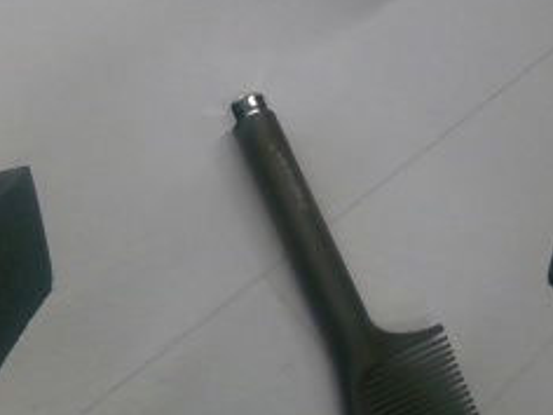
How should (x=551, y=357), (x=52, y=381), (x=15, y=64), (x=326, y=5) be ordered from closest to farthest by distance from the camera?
(x=52, y=381)
(x=551, y=357)
(x=15, y=64)
(x=326, y=5)

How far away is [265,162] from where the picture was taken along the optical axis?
20.7 centimetres

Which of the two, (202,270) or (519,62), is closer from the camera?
(202,270)

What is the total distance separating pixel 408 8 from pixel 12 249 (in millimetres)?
233

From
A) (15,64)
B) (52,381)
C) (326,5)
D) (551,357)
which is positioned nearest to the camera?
(52,381)

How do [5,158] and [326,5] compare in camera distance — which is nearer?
[5,158]

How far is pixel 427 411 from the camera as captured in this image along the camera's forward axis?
0.19 m

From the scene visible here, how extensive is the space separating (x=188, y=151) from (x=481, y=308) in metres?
0.14

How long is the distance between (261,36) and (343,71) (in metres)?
0.04

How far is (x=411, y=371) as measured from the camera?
190 millimetres

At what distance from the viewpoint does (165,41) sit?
234mm

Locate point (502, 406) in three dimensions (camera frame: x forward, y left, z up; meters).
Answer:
(0.191, -0.086, -0.076)

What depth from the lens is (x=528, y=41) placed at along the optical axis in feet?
0.84

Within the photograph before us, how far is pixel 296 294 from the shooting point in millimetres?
199

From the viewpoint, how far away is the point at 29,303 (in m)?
0.08

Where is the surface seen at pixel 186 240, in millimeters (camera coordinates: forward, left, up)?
(202, 36, -13)

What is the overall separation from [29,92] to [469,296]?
20.3 centimetres

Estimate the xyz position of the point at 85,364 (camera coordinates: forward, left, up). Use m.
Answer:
(0.180, 0.069, -0.057)

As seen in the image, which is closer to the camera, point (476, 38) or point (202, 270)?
point (202, 270)

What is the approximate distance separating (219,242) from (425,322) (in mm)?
88

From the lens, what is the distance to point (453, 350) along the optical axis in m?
0.20

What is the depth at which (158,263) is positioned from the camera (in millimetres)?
197

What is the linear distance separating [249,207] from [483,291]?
102 mm
